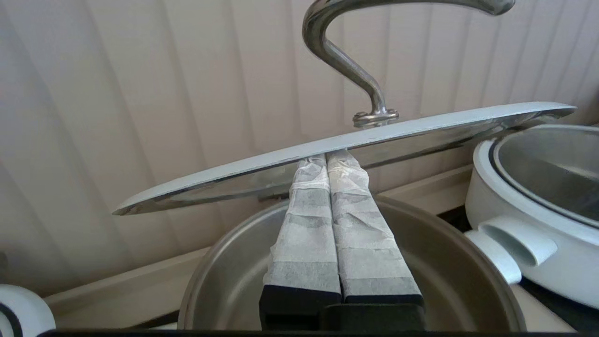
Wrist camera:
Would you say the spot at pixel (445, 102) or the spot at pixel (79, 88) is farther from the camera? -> the spot at pixel (445, 102)
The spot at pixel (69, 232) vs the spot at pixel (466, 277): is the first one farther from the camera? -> yes
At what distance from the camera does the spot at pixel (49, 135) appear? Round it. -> roughly 36 cm
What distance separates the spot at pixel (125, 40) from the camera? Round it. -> roughly 34 cm
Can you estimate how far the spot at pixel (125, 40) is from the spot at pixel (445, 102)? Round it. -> roughly 50 cm
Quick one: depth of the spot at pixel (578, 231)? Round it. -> roughly 34 cm
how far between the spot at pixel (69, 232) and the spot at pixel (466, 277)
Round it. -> roughly 52 cm
